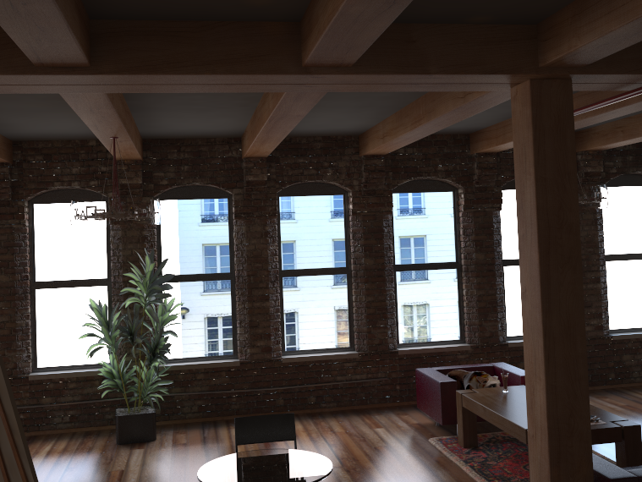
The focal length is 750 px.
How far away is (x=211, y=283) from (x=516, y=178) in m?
5.13

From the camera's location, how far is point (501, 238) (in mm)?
9875

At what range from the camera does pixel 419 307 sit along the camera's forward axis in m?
9.70

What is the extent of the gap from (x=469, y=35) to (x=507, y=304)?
19.7 ft

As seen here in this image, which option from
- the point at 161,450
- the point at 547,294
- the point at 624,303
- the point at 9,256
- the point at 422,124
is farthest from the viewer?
the point at 624,303

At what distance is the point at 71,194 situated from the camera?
893 cm

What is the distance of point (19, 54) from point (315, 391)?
6184 mm

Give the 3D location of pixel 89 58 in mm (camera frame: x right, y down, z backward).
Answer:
(-1253, -985, -4007)

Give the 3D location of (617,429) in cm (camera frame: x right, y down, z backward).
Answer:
(234, 149, -598)

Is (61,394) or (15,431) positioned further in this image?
(61,394)

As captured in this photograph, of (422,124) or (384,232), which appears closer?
(422,124)

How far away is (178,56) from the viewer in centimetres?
417

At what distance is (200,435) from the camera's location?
8.38 m

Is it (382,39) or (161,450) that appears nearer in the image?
(382,39)

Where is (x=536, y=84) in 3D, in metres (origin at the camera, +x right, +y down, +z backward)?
(1.36, -0.99, -4.68)

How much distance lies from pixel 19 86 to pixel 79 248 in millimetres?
4898

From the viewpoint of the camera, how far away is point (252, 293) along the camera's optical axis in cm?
916

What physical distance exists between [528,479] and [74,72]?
4.89 metres

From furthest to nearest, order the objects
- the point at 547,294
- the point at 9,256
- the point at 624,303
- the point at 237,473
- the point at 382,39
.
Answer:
the point at 624,303 > the point at 9,256 > the point at 547,294 > the point at 382,39 > the point at 237,473

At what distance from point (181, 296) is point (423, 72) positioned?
5.54m

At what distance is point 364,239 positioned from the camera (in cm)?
939

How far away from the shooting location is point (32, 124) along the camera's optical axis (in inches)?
297

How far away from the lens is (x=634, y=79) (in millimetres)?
4815
